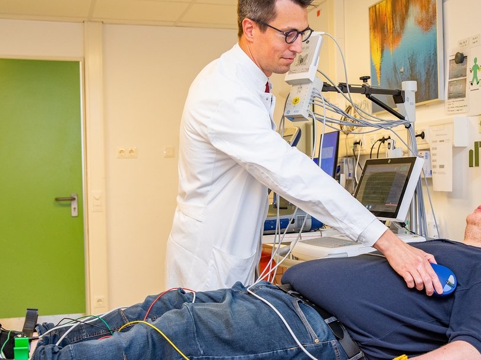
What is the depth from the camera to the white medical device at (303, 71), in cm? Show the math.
Edges: (308, 38), (307, 120)
True size across the view ~ 29.5 cm
Apparent size = sqrt((308 - 307)**2 + (120 - 38)**2) = 82 px
Focal length ~ 560 px
Depth = focal length * true size / apparent size = 560 * 29.5 / 82 = 201.5 cm
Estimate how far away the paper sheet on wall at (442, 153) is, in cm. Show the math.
Edges: (440, 124), (440, 191)
True size across the view ~ 30.1 cm
Apparent size = 191 - 124 = 67 px
Depth = focal length * true size / apparent size = 560 * 30.1 / 67 = 251.6 cm
